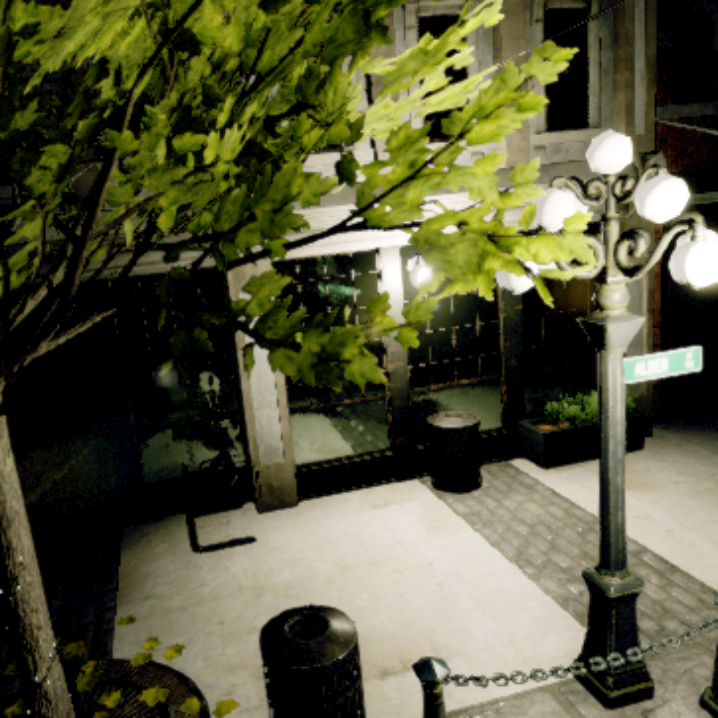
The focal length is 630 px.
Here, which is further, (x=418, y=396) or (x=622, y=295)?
(x=418, y=396)

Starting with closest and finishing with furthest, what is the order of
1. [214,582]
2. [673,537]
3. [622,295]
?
[622,295] < [214,582] < [673,537]

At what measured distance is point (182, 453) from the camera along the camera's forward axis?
7.63 metres

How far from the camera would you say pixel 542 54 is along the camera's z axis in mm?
2927

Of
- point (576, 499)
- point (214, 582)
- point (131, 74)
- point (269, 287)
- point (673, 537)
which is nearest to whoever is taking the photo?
point (131, 74)

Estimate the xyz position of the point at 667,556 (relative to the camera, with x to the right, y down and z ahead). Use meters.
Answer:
(2.80, 1.82, 6.27)

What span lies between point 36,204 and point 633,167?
7635 mm

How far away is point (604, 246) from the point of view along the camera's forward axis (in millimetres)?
3974

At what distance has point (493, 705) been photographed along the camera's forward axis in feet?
14.9

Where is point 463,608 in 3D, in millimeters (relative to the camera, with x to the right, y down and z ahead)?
(864, 2138, 5618)

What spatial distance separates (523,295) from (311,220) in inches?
120

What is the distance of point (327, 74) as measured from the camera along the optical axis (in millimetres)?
2378

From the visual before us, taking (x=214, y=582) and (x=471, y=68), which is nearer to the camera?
(x=214, y=582)

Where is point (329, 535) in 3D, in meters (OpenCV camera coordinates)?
(-0.36, 1.93, 6.99)

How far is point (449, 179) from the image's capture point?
9.17 feet

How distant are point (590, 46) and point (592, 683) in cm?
703

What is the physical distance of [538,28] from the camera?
25.5 feet

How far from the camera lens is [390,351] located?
786 cm

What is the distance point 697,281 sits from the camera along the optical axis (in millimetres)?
3395

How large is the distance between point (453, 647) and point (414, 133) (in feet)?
13.1

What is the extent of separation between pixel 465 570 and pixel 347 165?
15.7 feet

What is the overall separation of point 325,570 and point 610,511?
298 cm

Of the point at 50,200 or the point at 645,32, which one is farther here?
the point at 645,32
